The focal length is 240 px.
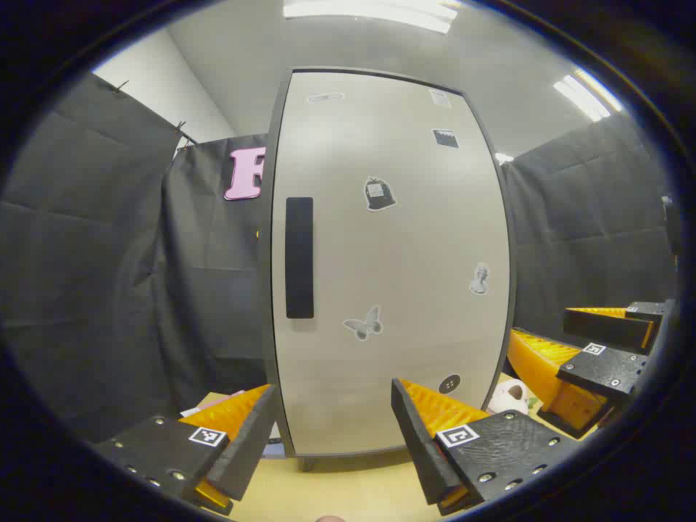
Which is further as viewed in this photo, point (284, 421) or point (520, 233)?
point (520, 233)

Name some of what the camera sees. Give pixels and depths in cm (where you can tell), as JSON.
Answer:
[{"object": "light wooden table", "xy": [340, 493]}, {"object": "dark vertical handle", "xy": [299, 257], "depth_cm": 27.5}, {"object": "tall pale cabinet door", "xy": [389, 275], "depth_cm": 29.4}]

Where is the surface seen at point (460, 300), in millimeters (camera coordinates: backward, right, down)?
(-308, 165, 64)

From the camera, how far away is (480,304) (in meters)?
0.313

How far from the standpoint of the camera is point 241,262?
889mm

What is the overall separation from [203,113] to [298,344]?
2525 millimetres

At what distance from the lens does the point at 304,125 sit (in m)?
0.294

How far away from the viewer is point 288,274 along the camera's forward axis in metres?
0.273

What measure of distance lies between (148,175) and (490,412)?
5.553 feet

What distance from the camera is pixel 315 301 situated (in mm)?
278

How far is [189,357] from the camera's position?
732mm

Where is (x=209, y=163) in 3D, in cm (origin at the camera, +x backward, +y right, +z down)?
(-96.5, -71.6, -59.3)

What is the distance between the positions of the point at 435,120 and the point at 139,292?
3.769 ft

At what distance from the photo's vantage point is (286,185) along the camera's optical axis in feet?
0.924

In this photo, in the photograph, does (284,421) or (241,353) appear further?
(241,353)

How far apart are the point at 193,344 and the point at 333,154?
0.952 meters

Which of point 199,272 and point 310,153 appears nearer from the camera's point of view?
point 310,153

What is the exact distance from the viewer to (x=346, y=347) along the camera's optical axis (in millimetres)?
283
